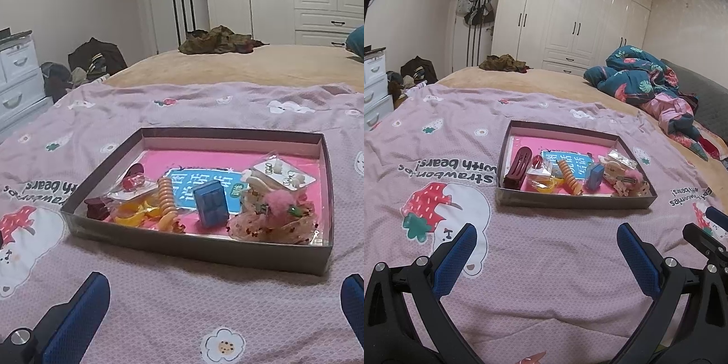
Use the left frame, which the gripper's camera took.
Operator: Am I right that the small blue box at (210, 202) is wider than 0.072 m?
Robot: nope
Operator: Roughly how long would you say the small blue box at (210, 202) is, in meters? Just the number.
Robot: 0.052
Operator: Estimate the camera's range to the earring card at (284, 173). In meters, please. Just the number.
Robot: 0.314
